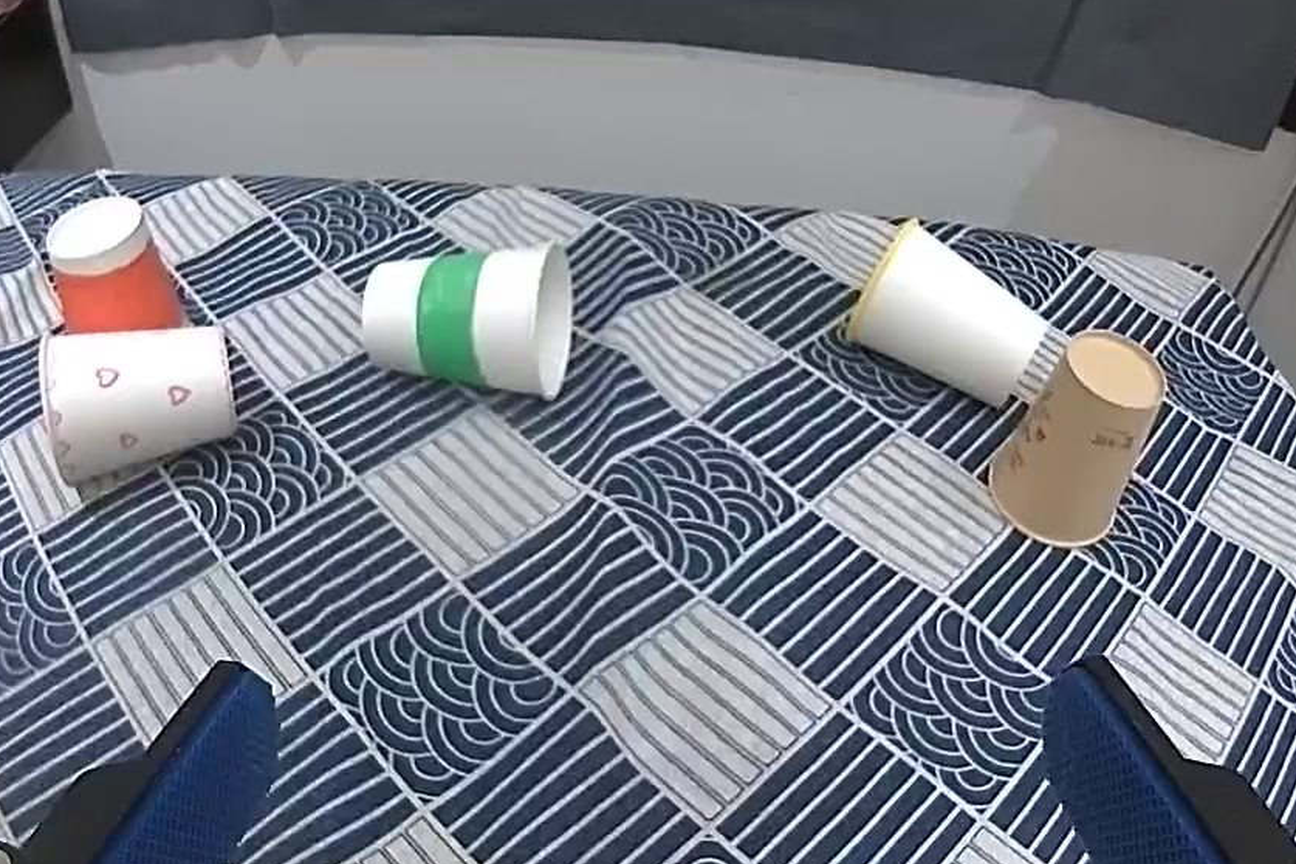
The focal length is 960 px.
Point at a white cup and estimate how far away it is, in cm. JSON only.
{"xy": [929, 313], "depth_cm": 46.0}
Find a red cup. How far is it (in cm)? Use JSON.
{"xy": [104, 264], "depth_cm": 40.0}
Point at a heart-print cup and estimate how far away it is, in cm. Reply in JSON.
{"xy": [129, 397], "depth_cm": 38.1}
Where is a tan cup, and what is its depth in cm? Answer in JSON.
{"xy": [1058, 480], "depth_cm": 40.3}
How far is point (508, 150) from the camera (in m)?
0.836
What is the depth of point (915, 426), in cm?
47.3
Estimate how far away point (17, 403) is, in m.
0.439
